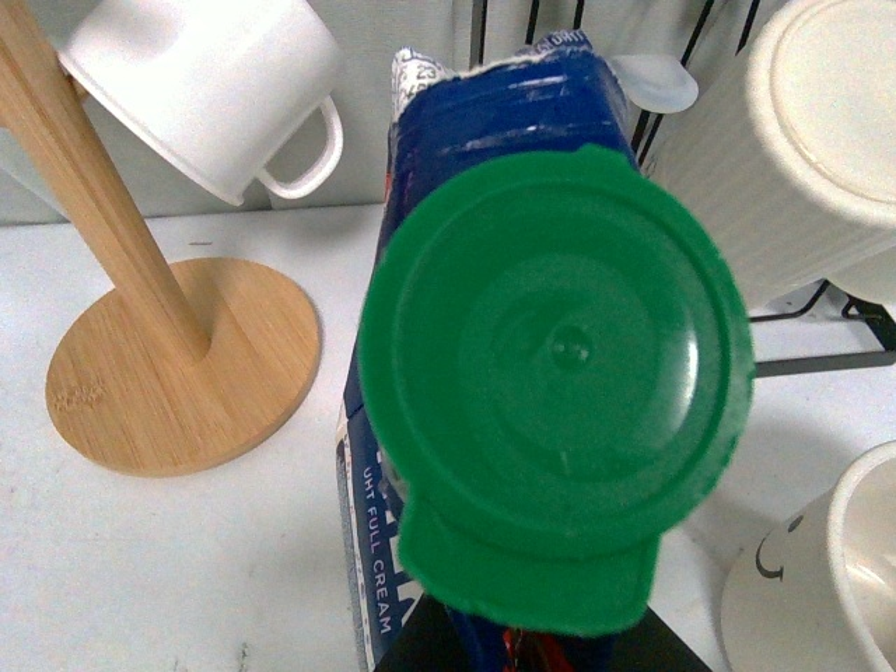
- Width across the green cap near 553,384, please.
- Probably around 3.8 centimeters.
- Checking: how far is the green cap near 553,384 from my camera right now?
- Around 5.5 centimeters.
